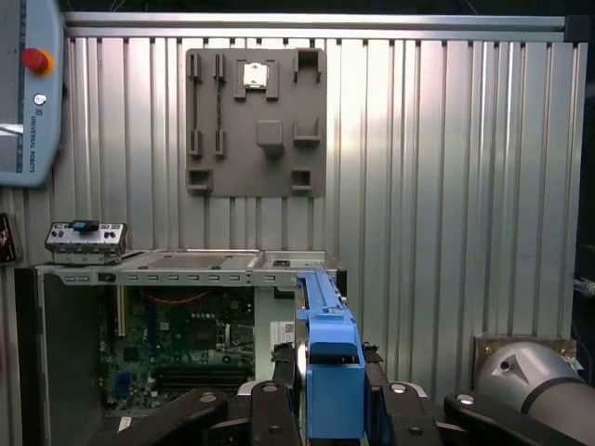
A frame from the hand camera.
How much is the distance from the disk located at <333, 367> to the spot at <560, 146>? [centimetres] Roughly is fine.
61cm

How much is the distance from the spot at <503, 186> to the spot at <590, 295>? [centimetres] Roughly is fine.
113cm

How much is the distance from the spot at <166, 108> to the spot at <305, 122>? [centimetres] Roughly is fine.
21cm

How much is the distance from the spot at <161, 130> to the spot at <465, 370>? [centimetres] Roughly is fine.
60cm

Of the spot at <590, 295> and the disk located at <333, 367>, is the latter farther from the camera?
no

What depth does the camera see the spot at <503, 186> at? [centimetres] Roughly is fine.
56cm

